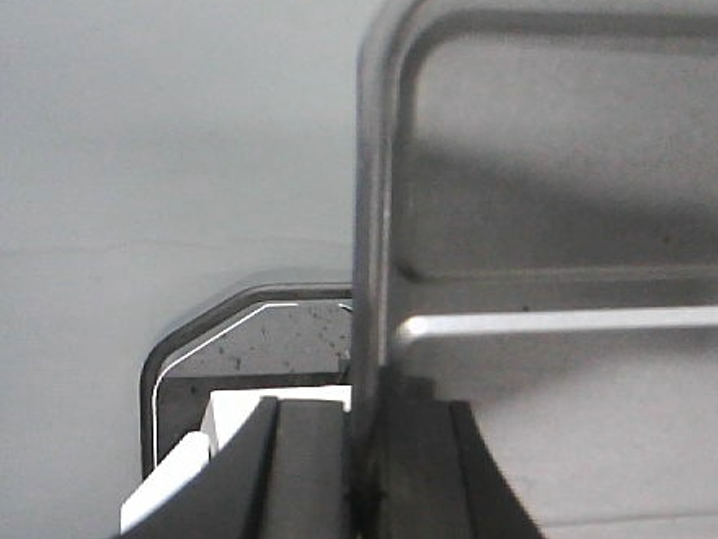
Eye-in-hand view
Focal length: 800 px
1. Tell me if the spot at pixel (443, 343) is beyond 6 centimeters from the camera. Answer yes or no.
yes
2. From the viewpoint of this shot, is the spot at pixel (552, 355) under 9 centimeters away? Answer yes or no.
no
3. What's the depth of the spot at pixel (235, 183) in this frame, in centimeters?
Somewhere near 93.5 centimeters.
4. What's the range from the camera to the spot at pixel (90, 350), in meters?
It's about 1.002 meters away.
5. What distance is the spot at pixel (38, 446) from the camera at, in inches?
Roughly 37.4 inches from the viewpoint.
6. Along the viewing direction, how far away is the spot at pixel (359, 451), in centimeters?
Close to 11.3 centimeters.
